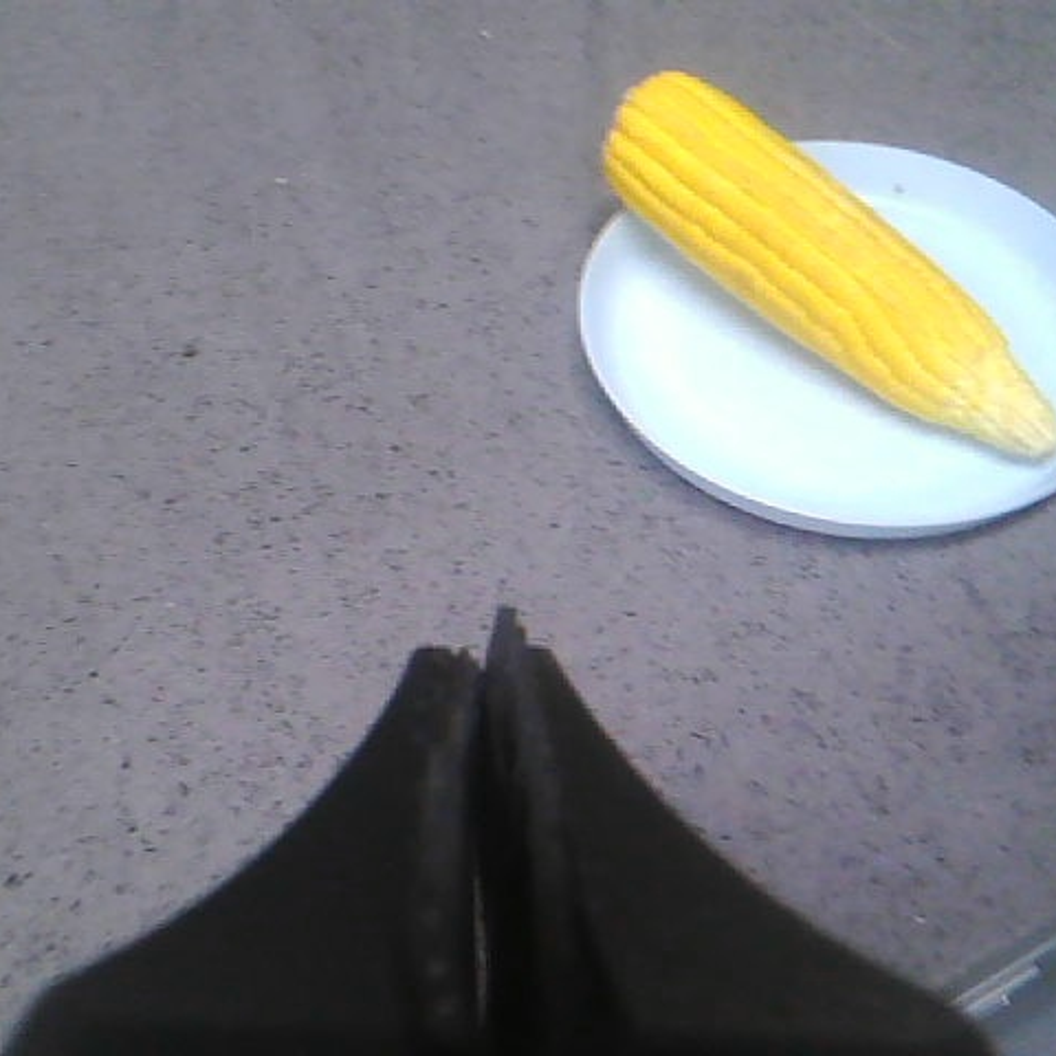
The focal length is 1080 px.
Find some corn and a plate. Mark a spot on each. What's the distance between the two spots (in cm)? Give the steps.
Corn: at (753, 210), depth ~ 36.0 cm
Plate: at (733, 405), depth ~ 37.2 cm
Gap across the image ~ 6.4 cm
Depth gap = 37.2 - 36.0 = 1.2 cm
Distance = sqrt(gap across the image**2 + depth gap**2) = sqrt(6.4**2 + 1.2**2) = 6.5 cm
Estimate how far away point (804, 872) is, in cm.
28.1
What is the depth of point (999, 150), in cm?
45.2
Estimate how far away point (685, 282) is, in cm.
40.8
